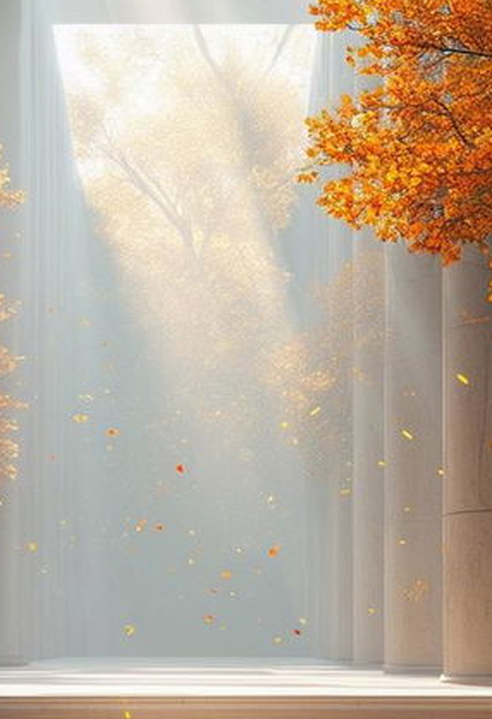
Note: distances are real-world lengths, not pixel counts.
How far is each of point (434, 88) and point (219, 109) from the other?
51746 mm

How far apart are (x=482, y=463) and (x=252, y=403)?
45.0m

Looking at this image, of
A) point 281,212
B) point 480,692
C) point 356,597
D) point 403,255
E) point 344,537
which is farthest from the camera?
point 281,212

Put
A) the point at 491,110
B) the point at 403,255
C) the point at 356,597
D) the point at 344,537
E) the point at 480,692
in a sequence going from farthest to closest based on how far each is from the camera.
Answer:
the point at 344,537
the point at 356,597
the point at 403,255
the point at 480,692
the point at 491,110

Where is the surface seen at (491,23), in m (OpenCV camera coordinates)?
(1.64, -2.25, 13.72)

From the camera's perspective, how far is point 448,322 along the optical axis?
24439 mm

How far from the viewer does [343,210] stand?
14466mm

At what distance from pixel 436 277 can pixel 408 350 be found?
3.99ft

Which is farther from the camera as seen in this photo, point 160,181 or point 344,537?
point 160,181

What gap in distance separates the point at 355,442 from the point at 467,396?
15.7 metres

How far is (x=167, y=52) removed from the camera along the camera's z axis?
67466 millimetres

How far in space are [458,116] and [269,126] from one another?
5139cm

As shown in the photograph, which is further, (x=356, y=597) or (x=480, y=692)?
(x=356, y=597)

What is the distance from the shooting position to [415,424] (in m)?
32.6

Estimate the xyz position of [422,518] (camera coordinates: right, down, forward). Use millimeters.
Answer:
(2808, 2534, 32999)

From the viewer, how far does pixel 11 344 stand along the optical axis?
4212cm

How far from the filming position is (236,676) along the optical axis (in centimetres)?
3285

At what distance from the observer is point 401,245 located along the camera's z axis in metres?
32.5

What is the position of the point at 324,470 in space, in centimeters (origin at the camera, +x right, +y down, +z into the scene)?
(173, 245, 4560)

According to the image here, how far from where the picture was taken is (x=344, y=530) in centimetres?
4830

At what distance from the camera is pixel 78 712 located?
62.1ft

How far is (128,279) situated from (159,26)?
30.9ft

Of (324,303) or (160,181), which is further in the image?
(160,181)
